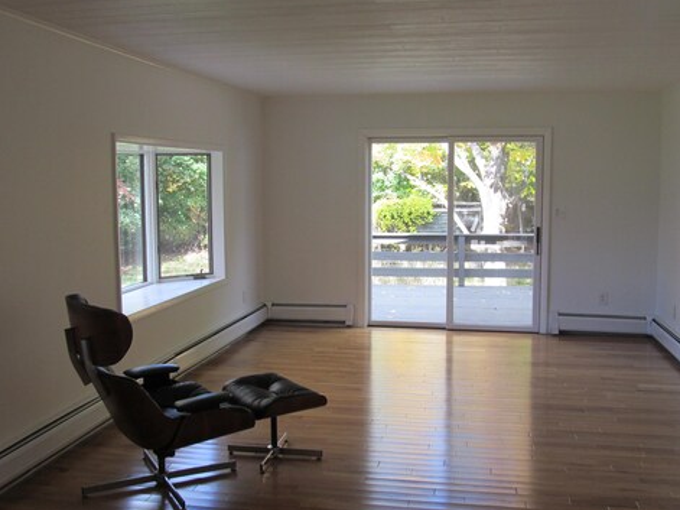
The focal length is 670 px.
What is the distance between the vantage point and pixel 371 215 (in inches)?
281

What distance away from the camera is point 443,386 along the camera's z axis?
5.03 metres

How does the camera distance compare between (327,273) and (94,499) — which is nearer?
(94,499)

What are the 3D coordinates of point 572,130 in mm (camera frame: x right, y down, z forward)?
(2300, -1231, 6597)

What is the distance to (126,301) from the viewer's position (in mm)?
5083

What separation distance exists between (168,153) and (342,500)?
3551 mm

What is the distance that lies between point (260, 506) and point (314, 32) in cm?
253

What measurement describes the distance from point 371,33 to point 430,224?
136 inches

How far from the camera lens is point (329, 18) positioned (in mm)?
3389

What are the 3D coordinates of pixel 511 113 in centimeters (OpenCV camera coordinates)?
(172, -142, 665)

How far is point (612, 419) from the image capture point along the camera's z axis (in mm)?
4360

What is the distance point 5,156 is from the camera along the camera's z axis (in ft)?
10.8

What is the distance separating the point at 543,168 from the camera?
6685 millimetres

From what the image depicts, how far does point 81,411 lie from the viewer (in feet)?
13.0

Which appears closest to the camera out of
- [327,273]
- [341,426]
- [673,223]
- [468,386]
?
[341,426]

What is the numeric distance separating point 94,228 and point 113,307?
0.56 m

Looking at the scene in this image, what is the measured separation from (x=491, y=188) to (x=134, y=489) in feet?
15.5

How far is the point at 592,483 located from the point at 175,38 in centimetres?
337

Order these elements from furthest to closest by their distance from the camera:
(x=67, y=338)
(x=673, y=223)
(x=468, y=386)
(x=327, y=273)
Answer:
(x=327, y=273) > (x=673, y=223) > (x=468, y=386) > (x=67, y=338)

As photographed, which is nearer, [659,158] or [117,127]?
[117,127]

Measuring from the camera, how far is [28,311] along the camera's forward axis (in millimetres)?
3491

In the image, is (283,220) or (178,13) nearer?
(178,13)

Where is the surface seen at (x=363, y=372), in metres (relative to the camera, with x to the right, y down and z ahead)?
(0.19, 0.94, 5.42)
